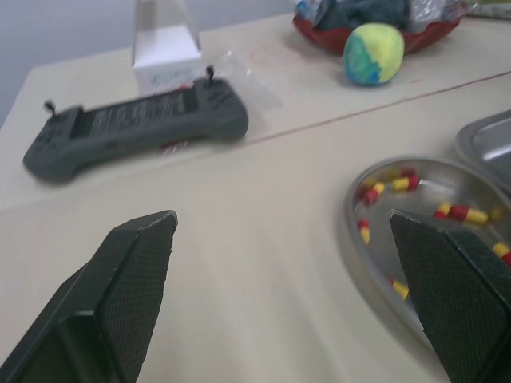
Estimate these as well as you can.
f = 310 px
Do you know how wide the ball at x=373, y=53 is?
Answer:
About 67 millimeters.
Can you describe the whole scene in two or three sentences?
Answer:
A pale tabletop is seen between two dark gripper fingers. A dark grey device with two small sticks lies at the left, and a round metal dish holding small red and yellow pieces is at the right. Toward the back are a yellow-green and blue ball, a white box-like item and a red bowl with things in it.
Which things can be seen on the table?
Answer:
There is a dark grey controller-like device, a white box-like item, clear plastic, a ball, a red bowl with items in it, a round metal dish of small red and yellow pieces, and part of another metal tray.
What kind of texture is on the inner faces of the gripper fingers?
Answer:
Fine ridges or a fine grid
